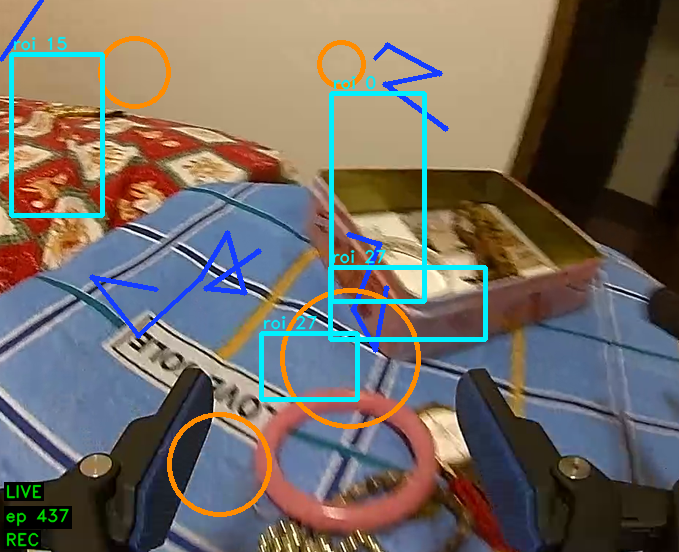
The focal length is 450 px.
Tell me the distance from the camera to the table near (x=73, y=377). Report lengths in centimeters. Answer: About 17.4 cm
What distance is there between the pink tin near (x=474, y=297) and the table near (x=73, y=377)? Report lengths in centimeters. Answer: About 21.1 cm
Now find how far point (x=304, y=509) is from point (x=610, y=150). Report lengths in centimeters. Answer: About 319.8 cm
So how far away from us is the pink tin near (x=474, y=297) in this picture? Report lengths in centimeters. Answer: About 24.4 cm
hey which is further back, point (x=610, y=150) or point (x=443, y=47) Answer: Point (x=610, y=150)
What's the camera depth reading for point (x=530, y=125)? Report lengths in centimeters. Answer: About 122.4 cm
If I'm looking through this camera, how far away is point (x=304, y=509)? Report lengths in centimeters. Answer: About 15.5 cm
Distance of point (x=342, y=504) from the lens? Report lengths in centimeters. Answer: About 15.9 cm
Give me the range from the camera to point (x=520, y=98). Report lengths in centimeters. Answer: About 118.9 cm
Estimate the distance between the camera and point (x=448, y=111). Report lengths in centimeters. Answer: About 126.3 cm
